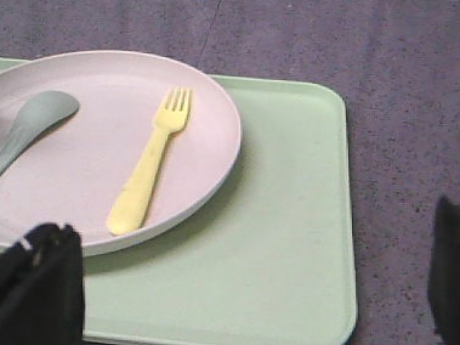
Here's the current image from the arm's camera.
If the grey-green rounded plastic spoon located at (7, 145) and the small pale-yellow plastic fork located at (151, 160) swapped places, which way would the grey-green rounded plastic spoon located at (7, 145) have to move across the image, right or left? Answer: right
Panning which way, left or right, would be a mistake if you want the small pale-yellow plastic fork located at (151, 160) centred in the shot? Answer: right
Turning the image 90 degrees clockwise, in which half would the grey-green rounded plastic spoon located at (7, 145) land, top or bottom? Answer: top
